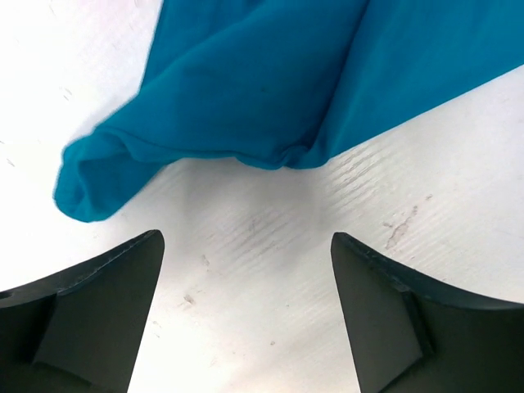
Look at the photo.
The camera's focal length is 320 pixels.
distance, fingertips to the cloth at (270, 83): 71mm
